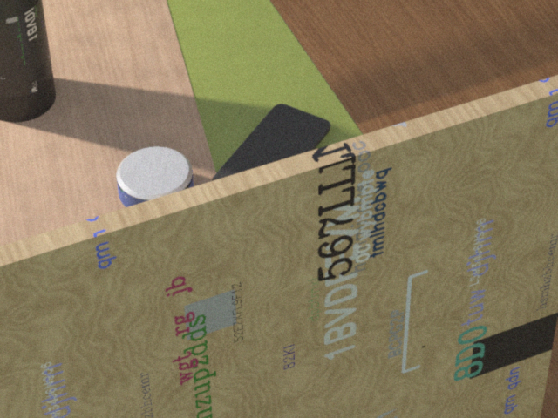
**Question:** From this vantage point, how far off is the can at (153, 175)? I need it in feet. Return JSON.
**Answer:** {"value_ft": 5.8}

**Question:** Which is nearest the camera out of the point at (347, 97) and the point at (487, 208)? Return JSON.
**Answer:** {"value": "point at (487, 208)"}

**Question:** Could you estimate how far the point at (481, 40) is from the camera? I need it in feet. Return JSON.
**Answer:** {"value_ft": 9.9}

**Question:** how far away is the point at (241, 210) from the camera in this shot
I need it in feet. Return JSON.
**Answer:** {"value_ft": 4.1}

